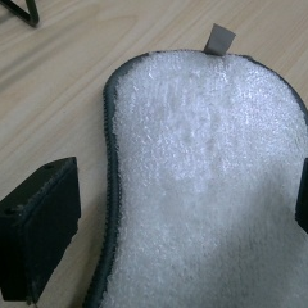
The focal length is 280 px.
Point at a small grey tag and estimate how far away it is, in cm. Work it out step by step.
Location: (220, 39)
Endpoints: (209, 38), (228, 46)
Span in pixels = sqrt((228 - 209)**2 + (46 - 38)**2) = 21 px
True span ~ 1.0 cm
Depth = focal length * true span / span in pixels = 280 * 1.0 / 21 = 13.3 cm
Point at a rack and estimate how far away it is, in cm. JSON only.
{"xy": [31, 18], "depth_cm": 14.3}
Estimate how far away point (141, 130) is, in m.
0.118
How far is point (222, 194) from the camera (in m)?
0.098
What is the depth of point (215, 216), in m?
0.095
